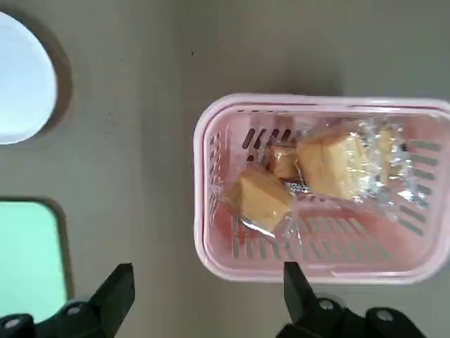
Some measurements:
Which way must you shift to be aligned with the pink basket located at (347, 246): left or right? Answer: right
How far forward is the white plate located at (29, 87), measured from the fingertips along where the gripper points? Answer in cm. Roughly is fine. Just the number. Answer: 26
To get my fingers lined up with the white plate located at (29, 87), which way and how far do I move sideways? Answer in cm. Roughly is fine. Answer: left: 28
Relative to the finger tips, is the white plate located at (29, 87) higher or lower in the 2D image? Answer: higher
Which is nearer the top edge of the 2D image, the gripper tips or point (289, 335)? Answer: the gripper tips
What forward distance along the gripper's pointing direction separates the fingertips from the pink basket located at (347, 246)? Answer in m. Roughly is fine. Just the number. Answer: 0.19
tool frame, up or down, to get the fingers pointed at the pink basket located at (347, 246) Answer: down
